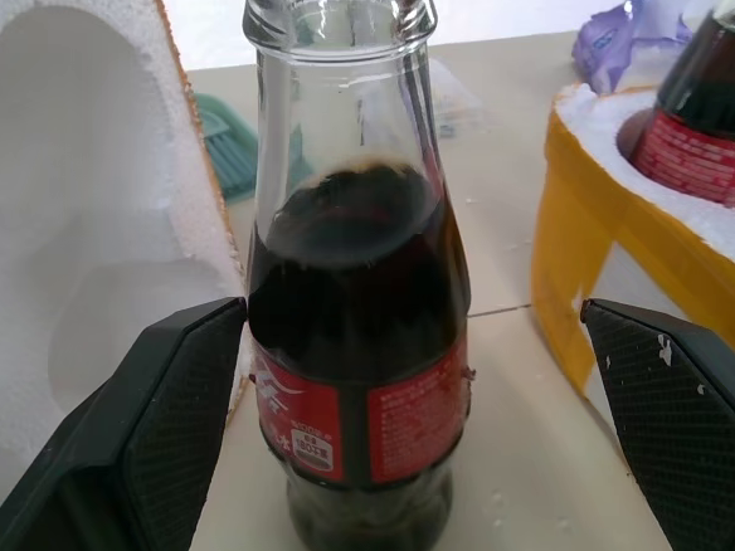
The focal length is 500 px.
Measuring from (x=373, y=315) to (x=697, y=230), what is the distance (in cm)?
9.7

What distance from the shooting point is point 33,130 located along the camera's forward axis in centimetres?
11.8

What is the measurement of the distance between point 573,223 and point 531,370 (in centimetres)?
8.1

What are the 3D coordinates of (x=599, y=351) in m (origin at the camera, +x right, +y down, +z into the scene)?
(0.045, 0.015, 0.096)

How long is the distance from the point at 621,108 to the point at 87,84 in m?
0.174

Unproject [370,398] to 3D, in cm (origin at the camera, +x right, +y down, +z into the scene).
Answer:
(0.1, 2.6, 10.7)

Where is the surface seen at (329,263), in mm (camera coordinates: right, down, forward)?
(-7, -2, 97)

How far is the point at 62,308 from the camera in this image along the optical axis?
136 mm

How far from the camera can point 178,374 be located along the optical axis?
69mm

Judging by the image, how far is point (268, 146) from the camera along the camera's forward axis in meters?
0.097

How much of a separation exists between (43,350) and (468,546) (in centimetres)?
15.1

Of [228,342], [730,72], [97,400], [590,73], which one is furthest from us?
[590,73]

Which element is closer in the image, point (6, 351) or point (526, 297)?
point (6, 351)

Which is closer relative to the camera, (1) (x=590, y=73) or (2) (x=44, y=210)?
(2) (x=44, y=210)

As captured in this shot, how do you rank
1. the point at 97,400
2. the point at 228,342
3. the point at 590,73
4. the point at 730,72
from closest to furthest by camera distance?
the point at 97,400
the point at 228,342
the point at 730,72
the point at 590,73

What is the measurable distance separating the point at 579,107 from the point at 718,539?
0.162 m

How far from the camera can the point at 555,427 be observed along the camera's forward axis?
210 millimetres

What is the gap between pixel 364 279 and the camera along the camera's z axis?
9.7 centimetres

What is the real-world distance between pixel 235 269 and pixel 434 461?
111mm

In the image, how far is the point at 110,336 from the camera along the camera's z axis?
15.5 centimetres

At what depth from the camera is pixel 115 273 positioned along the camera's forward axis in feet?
0.496

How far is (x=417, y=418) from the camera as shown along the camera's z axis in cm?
11.4
